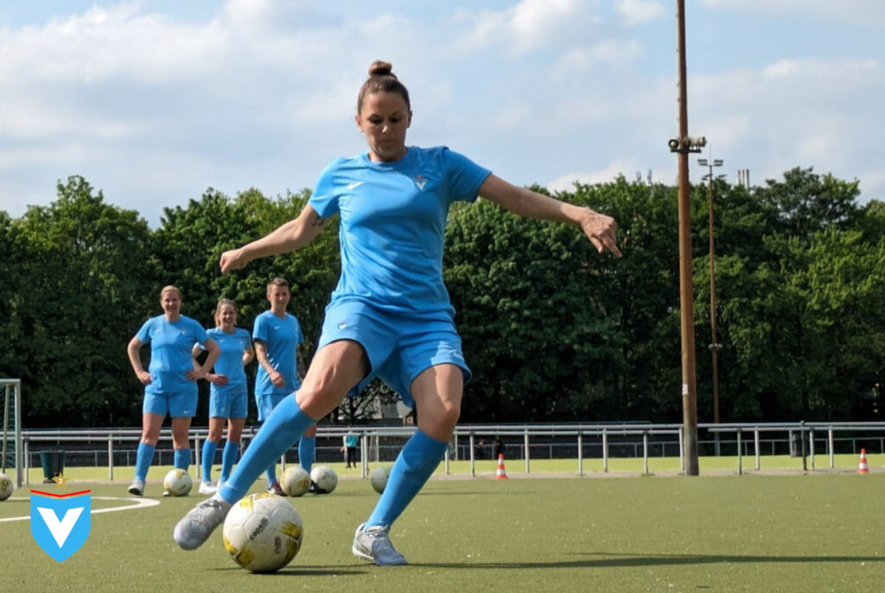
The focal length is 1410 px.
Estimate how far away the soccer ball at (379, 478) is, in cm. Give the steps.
Edge pixels: (379, 466), (379, 493)
True span ≈ 31.3 cm
Span in pixels = 493 - 466 = 27 px
Distance from the camera = focal length * true span / span in pixels = 1410 * 31.3 / 27 = 1634.6 cm
